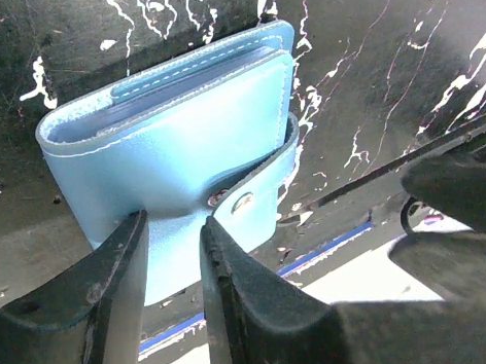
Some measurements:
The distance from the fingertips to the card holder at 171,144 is 0.035 meters.
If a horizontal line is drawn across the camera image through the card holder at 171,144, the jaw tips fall below it.
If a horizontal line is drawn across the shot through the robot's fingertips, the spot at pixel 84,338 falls below it.
